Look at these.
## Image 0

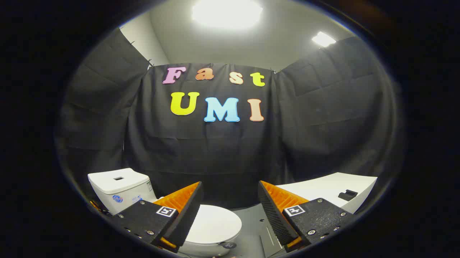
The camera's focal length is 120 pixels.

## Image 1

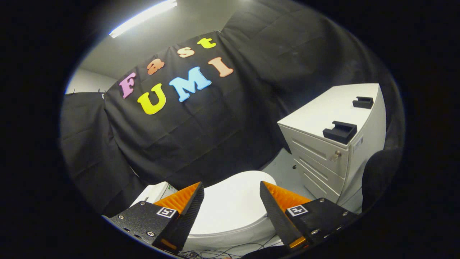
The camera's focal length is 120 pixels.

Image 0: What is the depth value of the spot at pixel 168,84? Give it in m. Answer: 1.24
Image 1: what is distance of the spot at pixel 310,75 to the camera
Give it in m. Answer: 0.62
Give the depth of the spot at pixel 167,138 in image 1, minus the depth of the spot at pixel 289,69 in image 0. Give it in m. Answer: -0.17
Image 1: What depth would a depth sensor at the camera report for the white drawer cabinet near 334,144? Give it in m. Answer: 0.19
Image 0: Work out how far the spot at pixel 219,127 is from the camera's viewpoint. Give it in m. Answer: 1.21
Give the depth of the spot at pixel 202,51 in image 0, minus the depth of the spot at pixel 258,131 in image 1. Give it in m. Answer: 1.08
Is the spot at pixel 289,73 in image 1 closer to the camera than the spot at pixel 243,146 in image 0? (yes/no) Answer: yes
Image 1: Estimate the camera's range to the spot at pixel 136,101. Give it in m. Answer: 0.97
